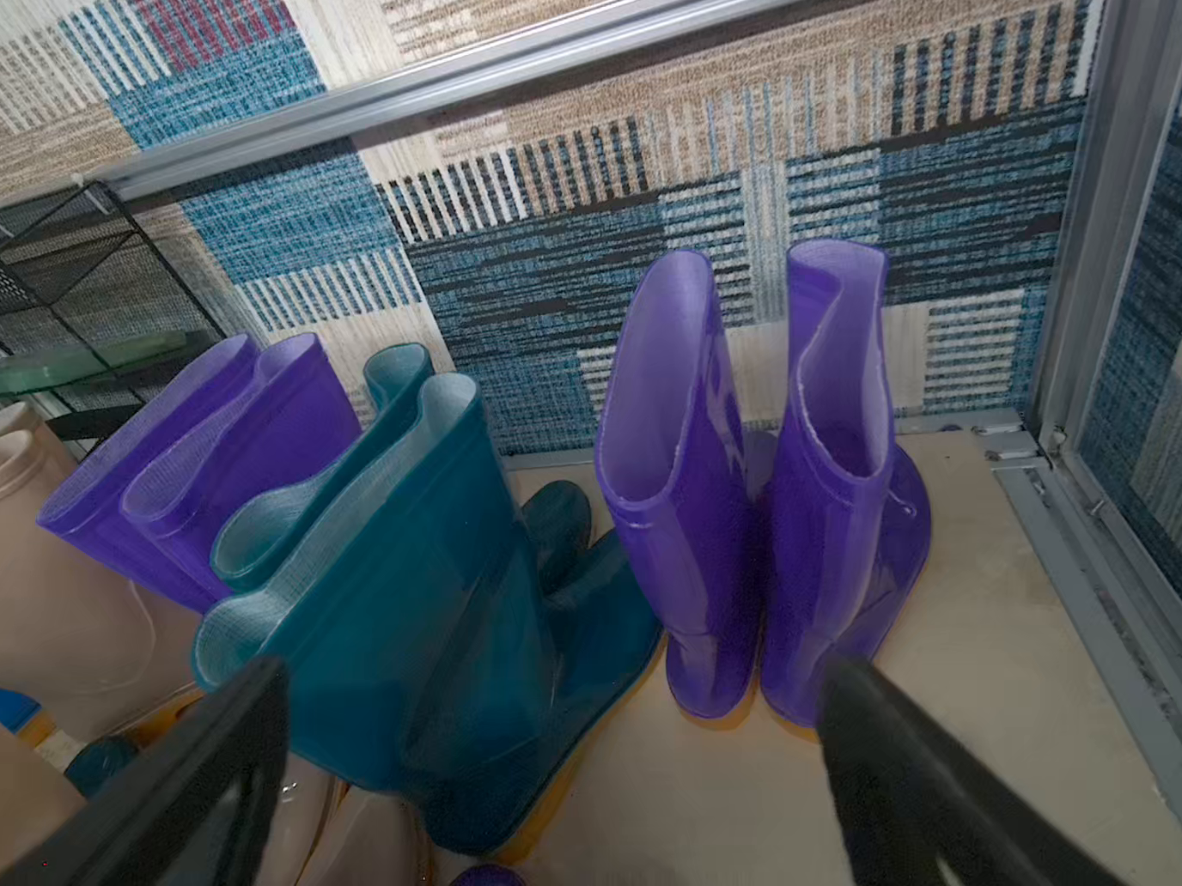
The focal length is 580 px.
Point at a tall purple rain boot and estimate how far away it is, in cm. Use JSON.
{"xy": [670, 458], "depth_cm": 24.7}
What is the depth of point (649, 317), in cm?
30.9
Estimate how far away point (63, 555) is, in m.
0.431
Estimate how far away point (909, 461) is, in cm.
47.3
